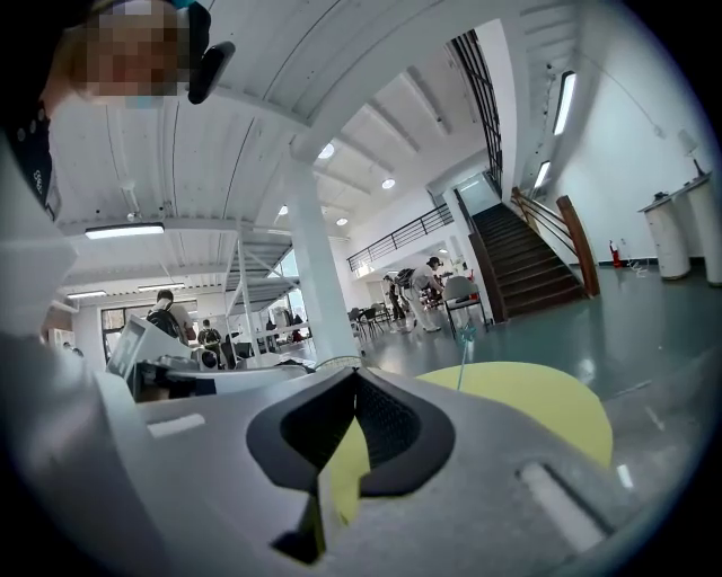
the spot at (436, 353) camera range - 72 in
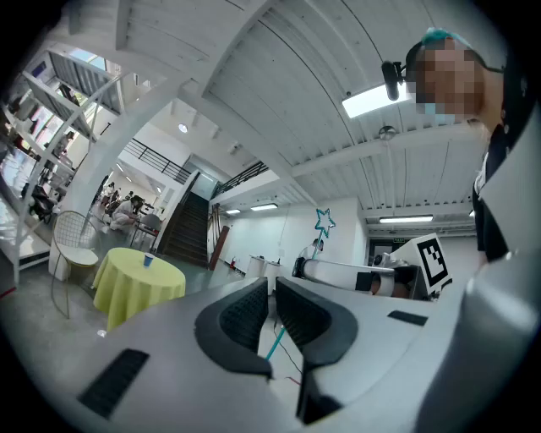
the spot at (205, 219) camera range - 195 in
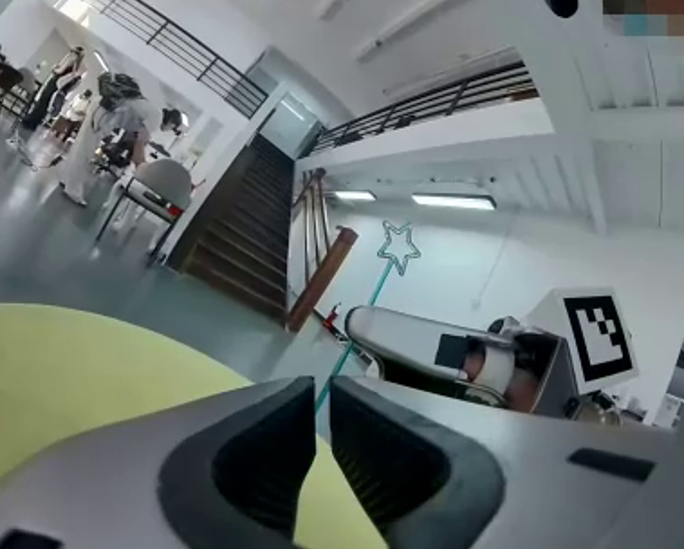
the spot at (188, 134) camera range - 187 in
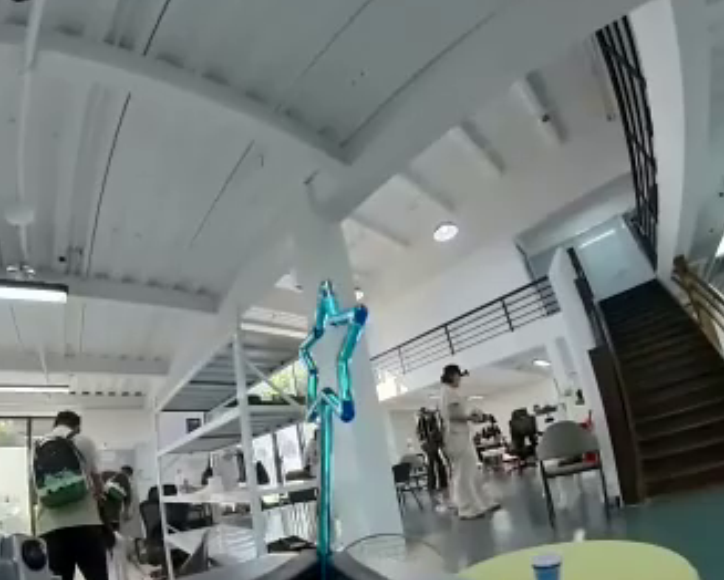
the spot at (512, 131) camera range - 250 in
